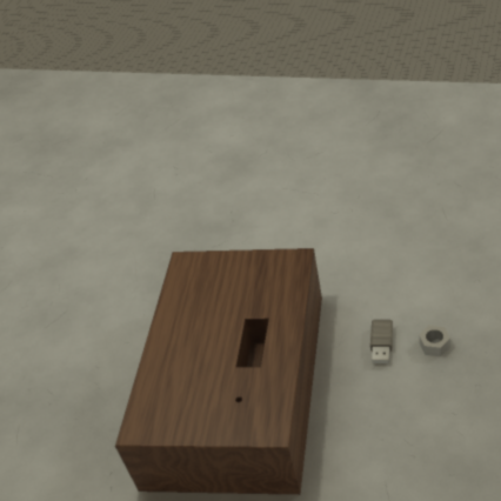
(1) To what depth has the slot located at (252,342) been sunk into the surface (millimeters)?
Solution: 25 mm
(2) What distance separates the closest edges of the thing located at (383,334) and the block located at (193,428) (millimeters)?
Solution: 40 mm
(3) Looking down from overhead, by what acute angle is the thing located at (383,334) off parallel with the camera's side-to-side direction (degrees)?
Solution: 81 degrees
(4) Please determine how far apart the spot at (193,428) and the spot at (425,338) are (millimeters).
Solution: 180 mm
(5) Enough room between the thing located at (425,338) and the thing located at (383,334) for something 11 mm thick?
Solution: yes
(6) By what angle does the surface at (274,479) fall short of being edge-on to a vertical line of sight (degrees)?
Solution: 0 degrees
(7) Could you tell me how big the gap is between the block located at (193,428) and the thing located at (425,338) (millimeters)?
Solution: 74 mm
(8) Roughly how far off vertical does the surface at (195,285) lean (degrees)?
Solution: 90 degrees
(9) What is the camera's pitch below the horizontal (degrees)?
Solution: 42 degrees
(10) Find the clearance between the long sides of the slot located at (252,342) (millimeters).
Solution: 17 mm
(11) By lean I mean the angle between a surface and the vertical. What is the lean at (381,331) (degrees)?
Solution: 90 degrees
